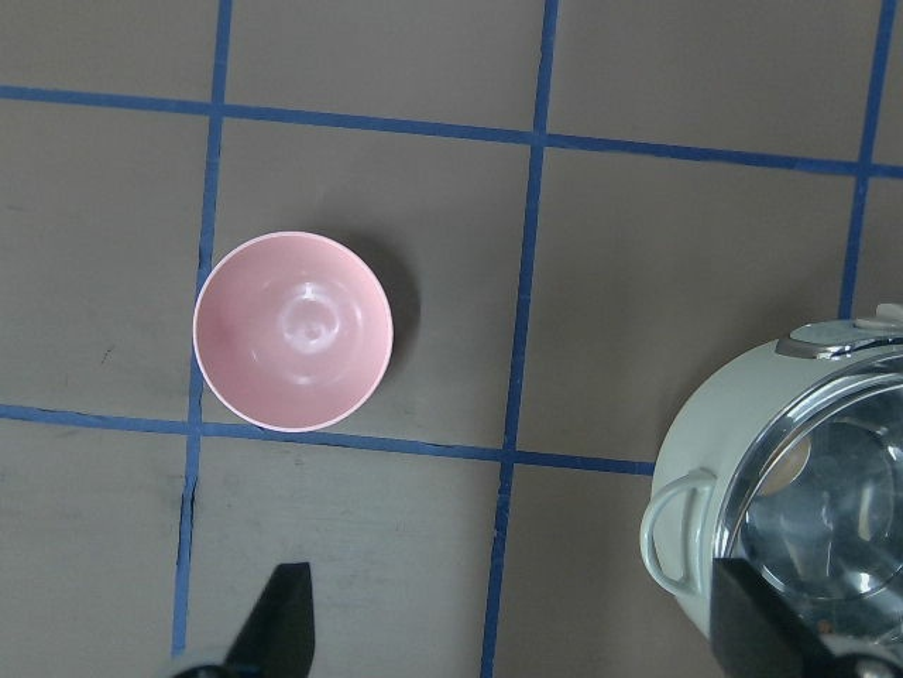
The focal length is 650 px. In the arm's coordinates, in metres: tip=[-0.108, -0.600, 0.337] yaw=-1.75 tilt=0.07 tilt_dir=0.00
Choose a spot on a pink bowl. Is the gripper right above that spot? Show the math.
Pink bowl: pixel (292, 317)
Where the gripper would land: (477, 400)
Error right in the picture ≈ -0.137 m
Error up in the picture ≈ 0.064 m
Picture right, in the arm's axes = (cos(yaw), sin(yaw)) = (cos(-1.75), sin(-1.75)) = (-0.178, -0.984)
Picture up, in the arm's axes = (-sin(yaw), cos(yaw)) = (0.984, -0.178)
Move = error right × picture right + error up × picture up = -0.137 × (-0.178, -0.984) + 0.064 × (0.984, -0.178) = (0.087, 0.123) m
Goal = tip + move = (-0.108, -0.600) + (0.087, 0.123) = (-0.021, -0.477) m
Distance to move = √(0.087² + 0.123²) = 0.151 m
Lined up (within 0.02 m)? 0.151 ≥ 0.02, so no
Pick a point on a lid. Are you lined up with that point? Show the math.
Lid: pixel (813, 507)
Where the gripper would land: (477, 400)
Error right in the picture ≈ 0.233 m
Error up in the picture ≈ -0.073 m
Picture right, in the arm's axes = (cos(yaw), sin(yaw)) = (cos(-1.75), sin(-1.75)) = (-0.178, -0.984)
Picture up, in the arm's axes = (-sin(yaw), cos(yaw)) = (0.984, -0.178)
Move = error right × picture right + error up × picture up = 0.233 × (-0.178, -0.984) + (-0.073) × (0.984, -0.178) = (-0.113, -0.216) m
Goal = tip + move = (-0.108, -0.600) + (-0.113, -0.216) = (-0.221, -0.816) m
Distance to move = √((-0.113)² + (-0.216)²) = 0.244 m
Lined up (within 0.02 m)? 0.244 ≥ 0.02, so no
